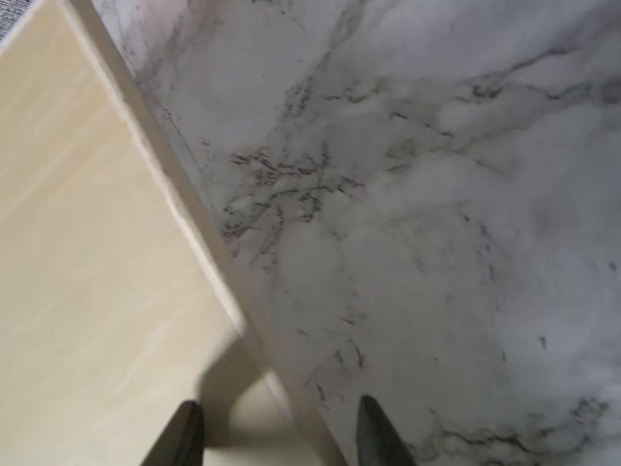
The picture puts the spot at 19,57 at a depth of 9.4 centimetres.
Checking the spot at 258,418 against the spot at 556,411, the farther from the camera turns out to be the spot at 556,411.
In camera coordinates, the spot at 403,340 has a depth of 17.4 centimetres.
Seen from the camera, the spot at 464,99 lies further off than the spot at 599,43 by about 2.7 centimetres.
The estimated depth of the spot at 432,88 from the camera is 15.8 centimetres.
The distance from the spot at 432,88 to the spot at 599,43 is 5.1 centimetres.
